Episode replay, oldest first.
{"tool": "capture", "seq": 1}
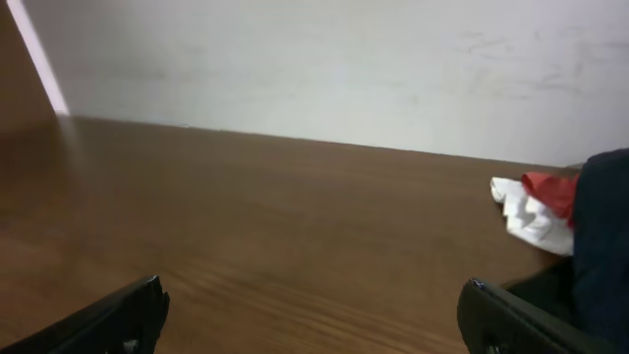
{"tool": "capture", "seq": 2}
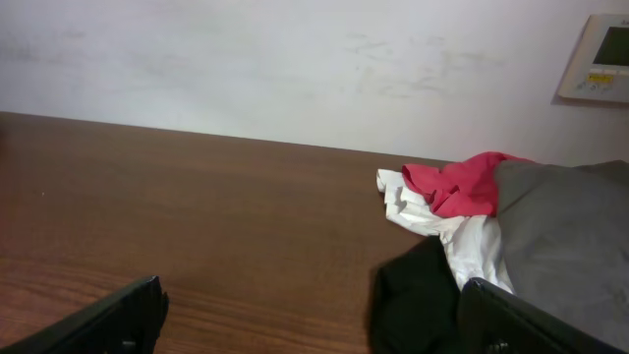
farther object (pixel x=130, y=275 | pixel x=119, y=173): Pixel x=119, y=173
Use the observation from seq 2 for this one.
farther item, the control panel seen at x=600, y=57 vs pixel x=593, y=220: The control panel seen at x=600, y=57
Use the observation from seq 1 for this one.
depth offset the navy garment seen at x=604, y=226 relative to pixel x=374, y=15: -0.222 m
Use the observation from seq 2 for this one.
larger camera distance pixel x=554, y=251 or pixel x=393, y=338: Pixel x=554, y=251
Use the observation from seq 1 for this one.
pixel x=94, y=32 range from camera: 0.759 m
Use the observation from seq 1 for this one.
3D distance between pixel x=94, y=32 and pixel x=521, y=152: 0.957 m
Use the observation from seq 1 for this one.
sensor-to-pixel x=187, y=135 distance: 0.737 m
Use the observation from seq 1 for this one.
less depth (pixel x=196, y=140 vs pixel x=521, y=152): Pixel x=521, y=152
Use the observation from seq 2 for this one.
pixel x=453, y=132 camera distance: 0.588 m
